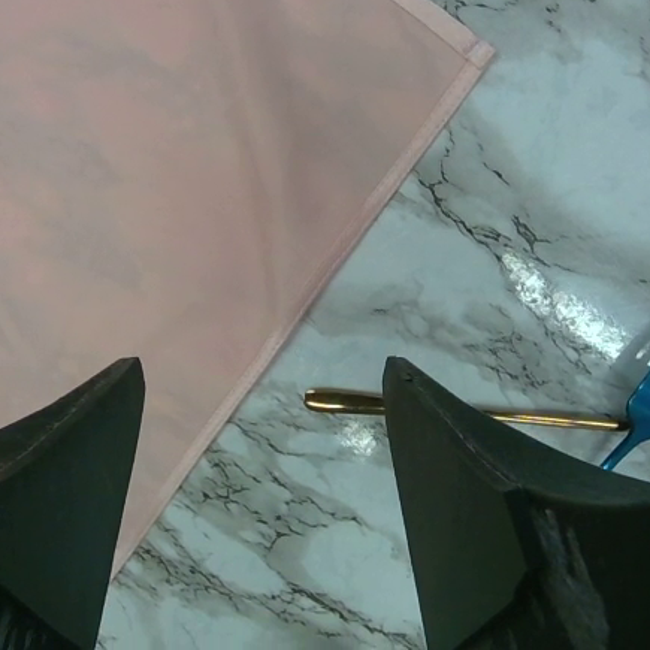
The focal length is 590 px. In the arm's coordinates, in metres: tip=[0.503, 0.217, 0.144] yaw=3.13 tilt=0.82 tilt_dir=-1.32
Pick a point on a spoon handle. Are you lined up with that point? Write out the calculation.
Spoon handle: at (538, 419)
Spot straight below the gripper: (344, 314)
Gap right in the picture ≈ 0.083 m
Gap up in the picture ≈ -0.042 m
Picture right, in the arm's axes = (cos(yaw), sin(yaw)) = (cos(3.13), sin(3.13)) = (-1.000, 0.012)
Picture up, in the arm's axes = (-sin(yaw), cos(yaw)) = (-0.012, -1.000)
Move = gap right * picture right + gap up * picture up = 0.083 * (-1.000, 0.012) + (-0.042) * (-0.012, -1.000) = (-0.082, 0.043) m
Goal = tip + move = (0.503, 0.217) + (-0.082, 0.043) = (0.421, 0.260) m
Distance to move = sqrt((-0.082)^2 + 0.043^2) = 0.093 m
Lined up (within 0.02 m)? 0.093 >= 0.02, so no
